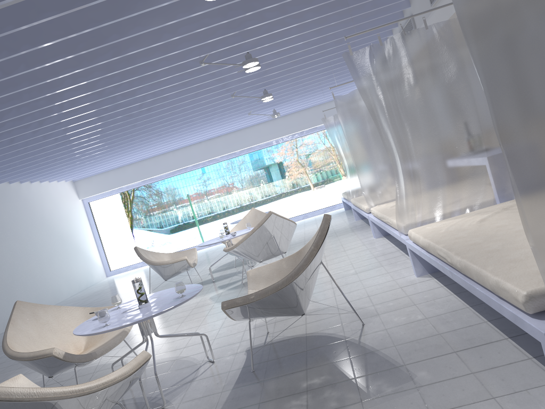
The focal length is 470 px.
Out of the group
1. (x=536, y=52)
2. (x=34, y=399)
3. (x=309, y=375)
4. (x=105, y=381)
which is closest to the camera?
(x=536, y=52)

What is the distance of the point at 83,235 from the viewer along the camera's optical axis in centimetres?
1109

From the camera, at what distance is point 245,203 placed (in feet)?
42.4

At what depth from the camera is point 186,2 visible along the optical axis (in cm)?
361

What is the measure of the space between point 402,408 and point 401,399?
0.26ft

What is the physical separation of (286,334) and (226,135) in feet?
26.9

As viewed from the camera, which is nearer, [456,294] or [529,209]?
[529,209]

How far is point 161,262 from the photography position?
604 centimetres

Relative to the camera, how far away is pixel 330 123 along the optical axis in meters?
8.10

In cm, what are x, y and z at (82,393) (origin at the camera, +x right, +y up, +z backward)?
(-73, -73, -182)

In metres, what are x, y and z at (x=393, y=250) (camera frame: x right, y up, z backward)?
(1.27, -0.48, -4.99)

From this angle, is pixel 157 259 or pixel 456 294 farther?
pixel 157 259

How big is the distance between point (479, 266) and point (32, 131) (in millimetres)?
5583

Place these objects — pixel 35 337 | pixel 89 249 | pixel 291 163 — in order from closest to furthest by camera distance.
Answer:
pixel 35 337, pixel 89 249, pixel 291 163

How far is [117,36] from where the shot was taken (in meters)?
3.66

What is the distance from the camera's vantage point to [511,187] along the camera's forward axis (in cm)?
372

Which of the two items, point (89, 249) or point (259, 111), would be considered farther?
point (89, 249)

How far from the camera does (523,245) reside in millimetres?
2282

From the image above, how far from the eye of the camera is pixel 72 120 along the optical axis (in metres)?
5.88

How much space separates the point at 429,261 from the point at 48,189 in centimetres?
920

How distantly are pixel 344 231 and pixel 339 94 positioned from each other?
4265 mm

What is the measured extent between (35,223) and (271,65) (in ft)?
20.1

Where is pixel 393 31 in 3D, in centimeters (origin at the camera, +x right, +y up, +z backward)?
(158, 226, -616)
